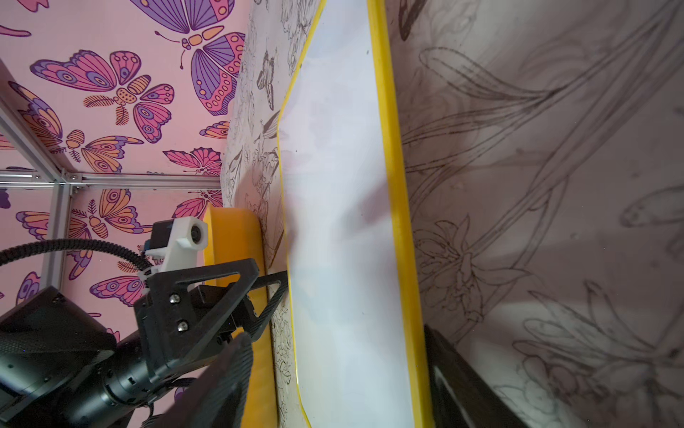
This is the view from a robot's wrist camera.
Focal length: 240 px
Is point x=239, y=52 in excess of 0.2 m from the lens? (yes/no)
Yes

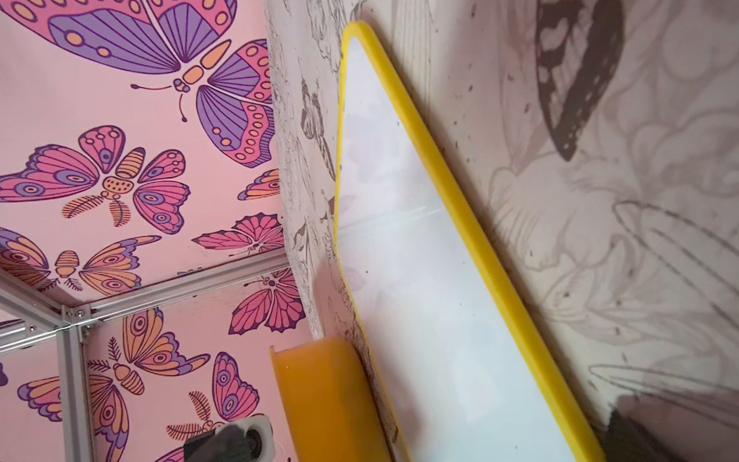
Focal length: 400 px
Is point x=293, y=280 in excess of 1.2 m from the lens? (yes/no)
No

